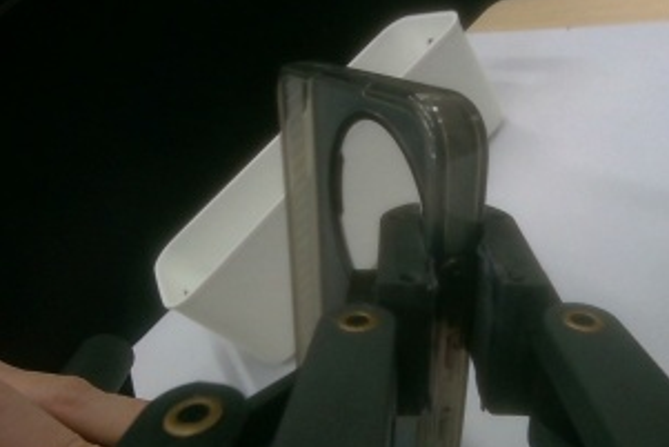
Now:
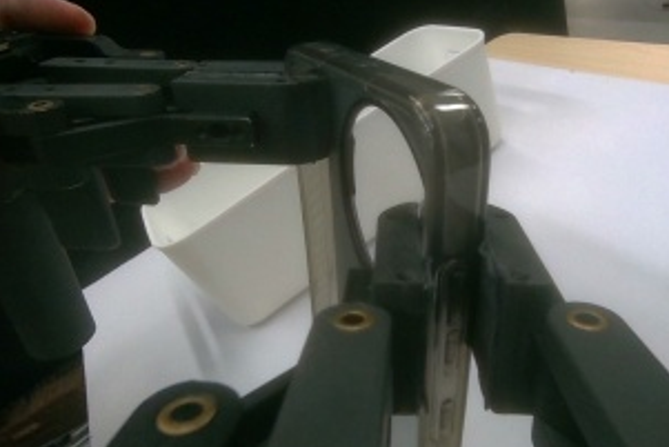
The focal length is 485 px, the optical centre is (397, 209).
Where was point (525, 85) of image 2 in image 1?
[522, 54]
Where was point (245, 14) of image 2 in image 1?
[241, 39]
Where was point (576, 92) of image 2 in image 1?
[576, 50]
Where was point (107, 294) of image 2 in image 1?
[151, 347]
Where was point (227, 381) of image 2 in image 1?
hidden
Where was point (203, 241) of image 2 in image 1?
[209, 291]
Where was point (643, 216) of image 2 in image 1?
[664, 178]
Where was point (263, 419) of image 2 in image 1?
on the gripper
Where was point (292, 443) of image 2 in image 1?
on the gripper
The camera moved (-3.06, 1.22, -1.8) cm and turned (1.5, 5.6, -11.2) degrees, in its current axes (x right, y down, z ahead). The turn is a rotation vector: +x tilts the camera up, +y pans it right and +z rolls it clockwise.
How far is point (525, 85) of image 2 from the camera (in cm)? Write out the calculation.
Match in image 1: (522, 54)
Lens distortion: small
Corrected for the turn = (522, 54) rotated by (-1.5, -5.6, 11.2) degrees = (498, 93)
Disparity in x = 498 - 525 = -27 px
Pixels from centre = 498 - 397 = 101 px
Depth = (focal length * move right - pixels from centre * move ahead) / disparity = (485 * (-3.06) - 101 * (-1.8)) / (-27) = (-1484.1 - (-181.8)) / (-27) = -1302.3 / (-27) = 48.2 cm
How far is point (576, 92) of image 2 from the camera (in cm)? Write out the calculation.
Match in image 1: (576, 50)
Lens distortion: small
Corrected for the turn = (576, 50) rotated by (-1.5, -5.6, 11.2) degrees = (548, 100)
Disparity in x = 548 - 576 = -28 px
Pixels from centre = 548 - 397 = 151 px
Depth = (focal length * move right - pixels from centre * move ahead) / disparity = (485 * (-3.06) - 151 * (-1.8)) / (-28) = (-1484.1 - (-271.8)) / (-28) = -1212.3 / (-28) = 43.3 cm
